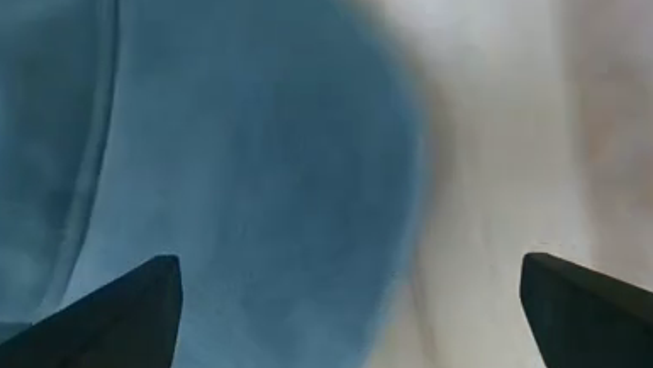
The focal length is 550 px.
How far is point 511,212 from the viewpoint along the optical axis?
0.443 feet

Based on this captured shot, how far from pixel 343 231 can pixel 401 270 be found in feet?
0.062

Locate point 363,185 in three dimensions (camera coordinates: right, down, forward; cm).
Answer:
(1.0, 0.0, 14.5)

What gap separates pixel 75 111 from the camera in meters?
0.153

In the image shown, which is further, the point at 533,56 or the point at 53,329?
the point at 533,56

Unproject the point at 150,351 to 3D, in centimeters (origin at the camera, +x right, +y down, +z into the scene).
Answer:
(-2.9, 2.7, 8.8)

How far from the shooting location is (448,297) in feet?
0.488

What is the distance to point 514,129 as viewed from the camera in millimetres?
129

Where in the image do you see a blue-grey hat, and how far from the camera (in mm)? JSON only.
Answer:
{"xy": [89, 138], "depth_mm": 155}

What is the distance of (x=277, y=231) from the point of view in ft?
0.504

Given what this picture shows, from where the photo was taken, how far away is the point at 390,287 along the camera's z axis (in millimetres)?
154

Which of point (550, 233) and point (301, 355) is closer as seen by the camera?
point (550, 233)

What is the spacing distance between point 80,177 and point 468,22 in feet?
0.375

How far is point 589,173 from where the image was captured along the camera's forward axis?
12.6 cm

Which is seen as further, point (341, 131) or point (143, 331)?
point (341, 131)

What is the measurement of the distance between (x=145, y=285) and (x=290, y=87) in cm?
7.0

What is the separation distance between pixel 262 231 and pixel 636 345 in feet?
0.324

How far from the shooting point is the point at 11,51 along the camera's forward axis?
14.8 centimetres
